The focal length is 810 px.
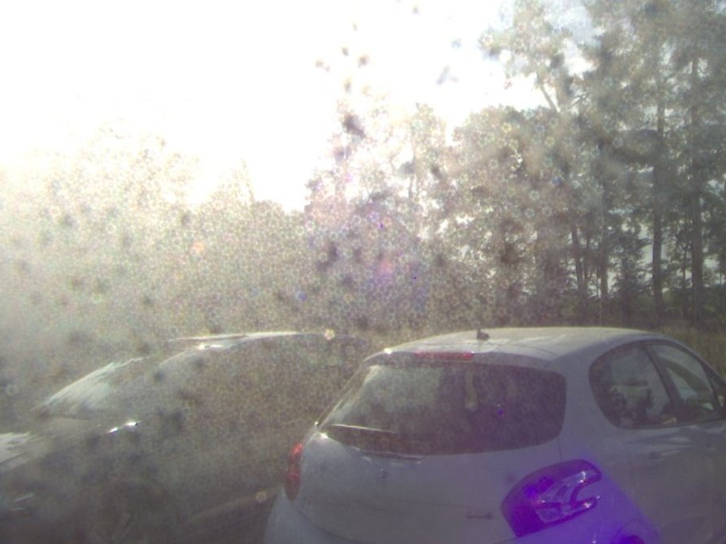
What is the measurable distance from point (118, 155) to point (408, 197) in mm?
32004

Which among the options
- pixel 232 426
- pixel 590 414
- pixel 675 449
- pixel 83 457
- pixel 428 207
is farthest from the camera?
pixel 428 207

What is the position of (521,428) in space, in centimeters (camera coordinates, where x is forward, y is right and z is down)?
(324, 65, 62)

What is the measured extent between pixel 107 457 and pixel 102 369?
161cm

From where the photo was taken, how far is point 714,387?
15.1ft

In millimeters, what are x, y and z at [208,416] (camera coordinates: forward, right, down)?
(5072, -947, 870)

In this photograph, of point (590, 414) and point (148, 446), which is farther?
point (148, 446)

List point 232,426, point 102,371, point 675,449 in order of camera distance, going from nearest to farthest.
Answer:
point 675,449, point 232,426, point 102,371

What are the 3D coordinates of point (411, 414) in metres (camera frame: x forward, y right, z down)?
(3.50, 0.21, 0.60)

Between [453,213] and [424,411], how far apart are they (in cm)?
5493

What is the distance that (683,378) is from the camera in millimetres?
4311

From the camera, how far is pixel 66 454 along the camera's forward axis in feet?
15.0

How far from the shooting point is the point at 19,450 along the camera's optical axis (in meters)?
4.62

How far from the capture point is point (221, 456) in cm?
520

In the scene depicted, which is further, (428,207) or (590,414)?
(428,207)

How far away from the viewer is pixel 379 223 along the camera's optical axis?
65358mm

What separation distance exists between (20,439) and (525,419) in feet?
10.0

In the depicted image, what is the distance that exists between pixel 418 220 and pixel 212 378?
50.4 m

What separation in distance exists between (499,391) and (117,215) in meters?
31.7

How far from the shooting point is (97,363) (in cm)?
630

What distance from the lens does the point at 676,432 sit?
380cm

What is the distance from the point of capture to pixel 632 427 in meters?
3.45

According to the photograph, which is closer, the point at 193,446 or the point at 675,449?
the point at 675,449
